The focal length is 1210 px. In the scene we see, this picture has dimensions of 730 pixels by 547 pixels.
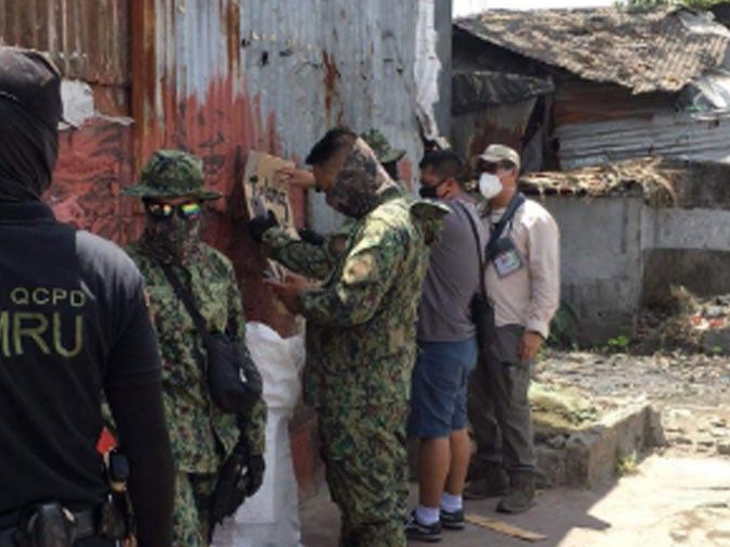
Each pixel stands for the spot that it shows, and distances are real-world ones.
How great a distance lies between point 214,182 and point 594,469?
3.49 m

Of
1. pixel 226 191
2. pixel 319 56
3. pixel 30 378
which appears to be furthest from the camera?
pixel 319 56

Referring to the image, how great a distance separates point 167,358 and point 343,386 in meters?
1.28

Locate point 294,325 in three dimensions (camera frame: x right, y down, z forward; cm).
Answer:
(-38, 28, 660)

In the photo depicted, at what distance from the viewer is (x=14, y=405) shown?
237cm

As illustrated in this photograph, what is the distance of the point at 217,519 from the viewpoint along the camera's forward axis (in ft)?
14.0

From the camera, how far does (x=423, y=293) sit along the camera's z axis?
627cm

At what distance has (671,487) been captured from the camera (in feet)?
25.7

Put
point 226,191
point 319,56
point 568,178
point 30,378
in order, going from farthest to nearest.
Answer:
1. point 568,178
2. point 319,56
3. point 226,191
4. point 30,378

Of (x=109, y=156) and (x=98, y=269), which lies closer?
(x=98, y=269)

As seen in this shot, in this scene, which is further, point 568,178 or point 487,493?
point 568,178

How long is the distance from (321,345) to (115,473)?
278 centimetres

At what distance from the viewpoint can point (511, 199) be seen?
6964 millimetres

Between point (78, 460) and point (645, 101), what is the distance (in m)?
15.1

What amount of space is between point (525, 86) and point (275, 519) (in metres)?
11.1

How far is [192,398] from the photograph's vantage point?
416 centimetres

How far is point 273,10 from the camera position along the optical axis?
20.2ft

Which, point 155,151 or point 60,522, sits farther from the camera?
point 155,151

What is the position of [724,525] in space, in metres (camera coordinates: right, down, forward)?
(2.05, 1.44, 6.96)

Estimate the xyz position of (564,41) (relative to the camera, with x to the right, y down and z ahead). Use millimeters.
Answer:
(2920, -3398, 17839)

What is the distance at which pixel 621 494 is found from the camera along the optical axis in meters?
7.59

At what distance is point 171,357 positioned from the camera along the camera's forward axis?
4126mm

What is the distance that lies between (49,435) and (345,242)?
2995 mm
